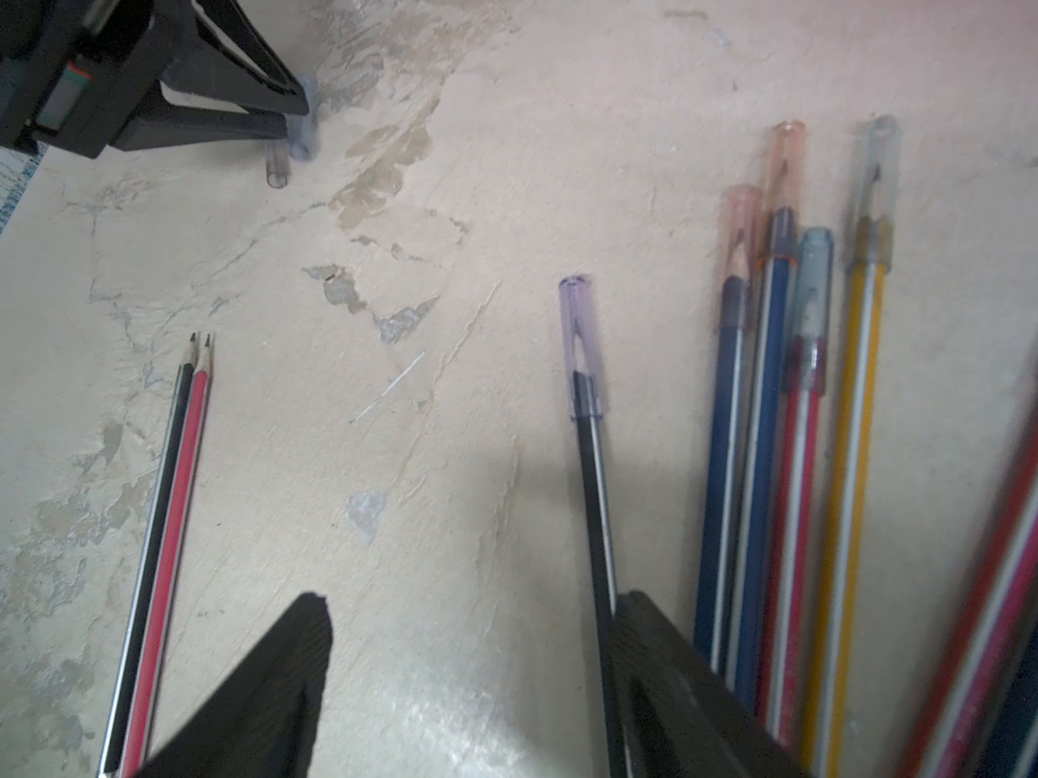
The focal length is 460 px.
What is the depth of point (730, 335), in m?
0.140
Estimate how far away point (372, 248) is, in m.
0.209
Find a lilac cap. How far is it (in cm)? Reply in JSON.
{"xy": [575, 288], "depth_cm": 16.1}
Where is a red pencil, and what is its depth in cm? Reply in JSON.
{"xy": [166, 571], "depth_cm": 19.1}
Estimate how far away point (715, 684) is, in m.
0.070
